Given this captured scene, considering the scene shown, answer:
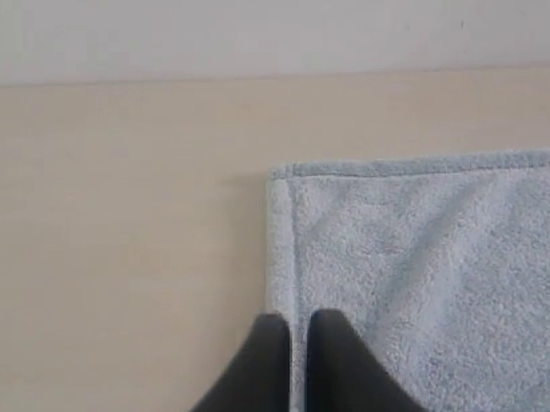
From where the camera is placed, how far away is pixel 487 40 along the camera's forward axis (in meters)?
0.65

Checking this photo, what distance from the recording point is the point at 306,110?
61.2 centimetres

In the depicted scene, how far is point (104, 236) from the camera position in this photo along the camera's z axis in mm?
466

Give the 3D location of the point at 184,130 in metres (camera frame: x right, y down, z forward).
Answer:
(-0.081, -0.068, 0.595)

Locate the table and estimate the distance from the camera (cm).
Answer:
[62,259], 44.7 cm

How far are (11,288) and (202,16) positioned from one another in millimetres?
340

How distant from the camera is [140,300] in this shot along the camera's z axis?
405mm

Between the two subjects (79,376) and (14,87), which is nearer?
(79,376)

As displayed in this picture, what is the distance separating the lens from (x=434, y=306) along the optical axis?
0.38 meters

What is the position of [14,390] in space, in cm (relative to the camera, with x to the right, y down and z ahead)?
(-13.7, 9.7, 35.3)

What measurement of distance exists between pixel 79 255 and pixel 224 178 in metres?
0.13

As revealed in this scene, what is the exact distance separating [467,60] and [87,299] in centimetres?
45.0

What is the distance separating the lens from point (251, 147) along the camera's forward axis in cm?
56.0

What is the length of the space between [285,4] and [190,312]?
361 millimetres

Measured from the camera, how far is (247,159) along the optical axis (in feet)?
1.78

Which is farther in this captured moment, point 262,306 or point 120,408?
point 262,306

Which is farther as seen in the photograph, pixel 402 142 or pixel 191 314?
pixel 402 142

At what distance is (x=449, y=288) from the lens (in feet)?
1.26

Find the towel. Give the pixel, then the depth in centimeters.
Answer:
(514,311), 36.9 centimeters
